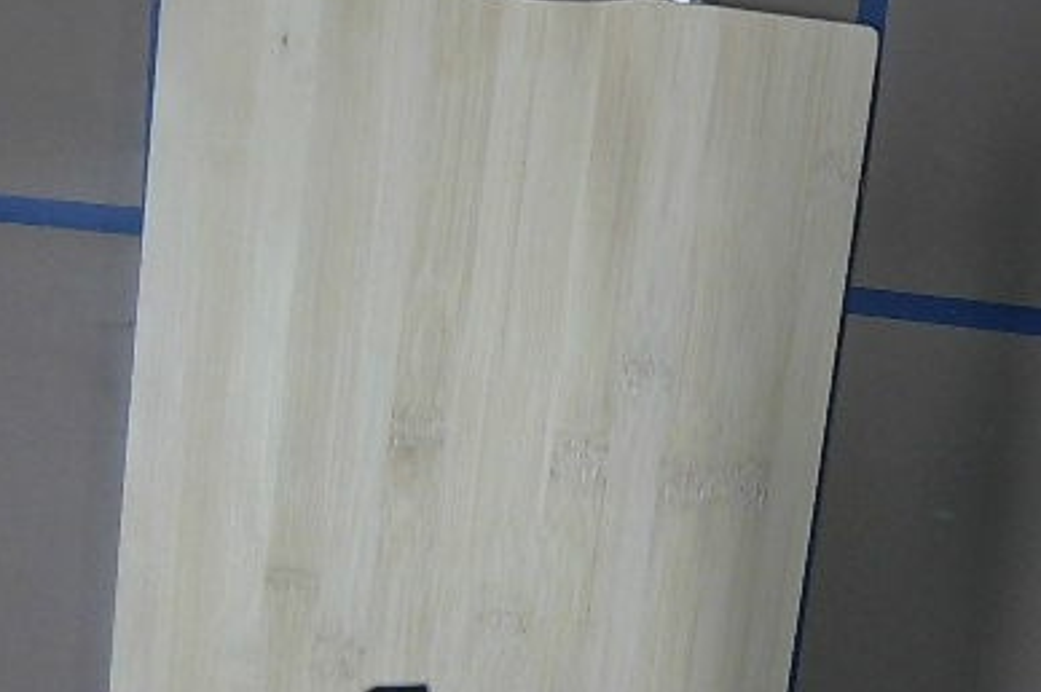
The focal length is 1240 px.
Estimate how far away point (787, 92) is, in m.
0.423
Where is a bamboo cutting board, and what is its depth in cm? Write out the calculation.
Location: (492, 282)
Opposite edges: (132, 397), (814, 485)
Size in the image = √((814 - 132)² + (485 - 397)²) = 688 px
Physical size ≈ 24.1 cm
Depth = focal length · physical size / size in the image = 1240 · 24.1 / 688 = 43.4 cm
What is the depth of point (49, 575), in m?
0.457
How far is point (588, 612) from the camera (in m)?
0.444
